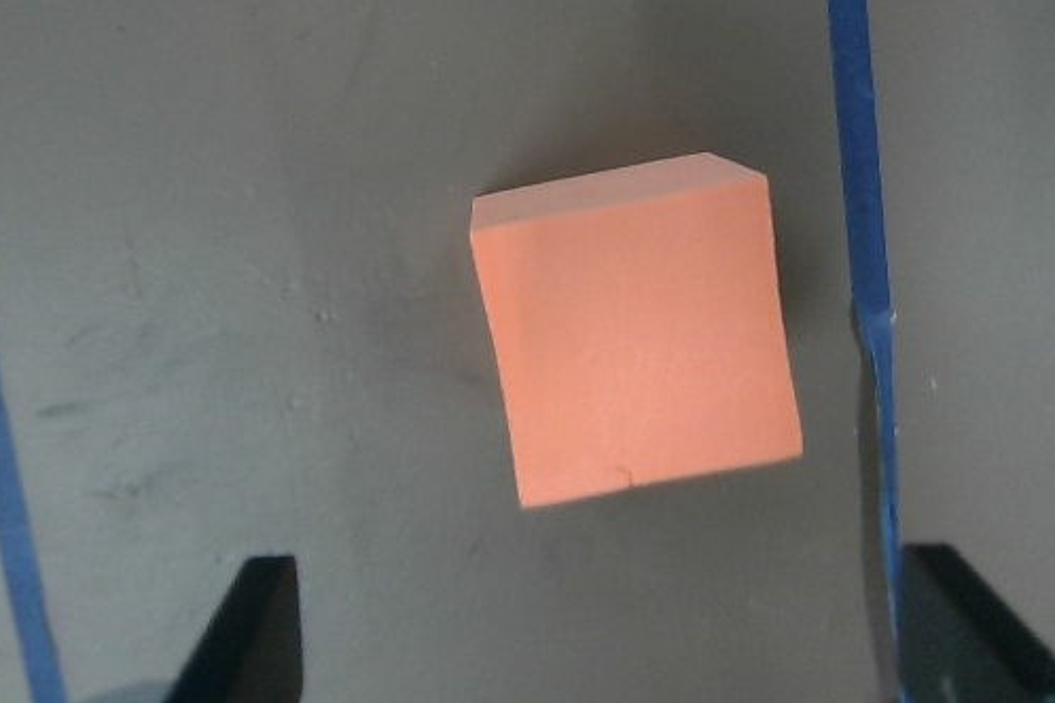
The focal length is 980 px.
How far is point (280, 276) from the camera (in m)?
0.257
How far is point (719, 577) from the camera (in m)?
0.272
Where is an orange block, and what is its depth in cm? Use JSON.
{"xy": [638, 329], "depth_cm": 20.3}
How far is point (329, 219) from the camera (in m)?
0.254
